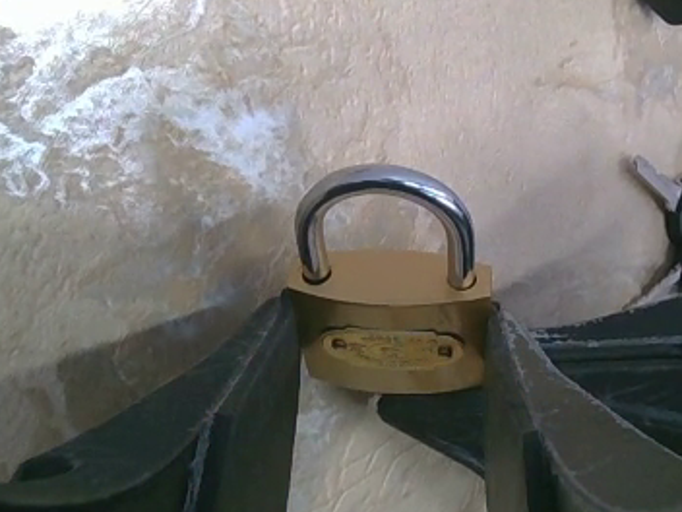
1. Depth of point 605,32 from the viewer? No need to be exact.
9 inches
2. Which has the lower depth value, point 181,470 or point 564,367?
point 181,470
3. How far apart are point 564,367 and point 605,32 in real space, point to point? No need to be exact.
5 inches
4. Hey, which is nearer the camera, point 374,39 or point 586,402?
point 586,402
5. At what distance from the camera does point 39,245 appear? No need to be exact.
5 inches
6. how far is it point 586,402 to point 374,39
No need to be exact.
4 inches
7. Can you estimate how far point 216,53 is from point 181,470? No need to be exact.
4 inches
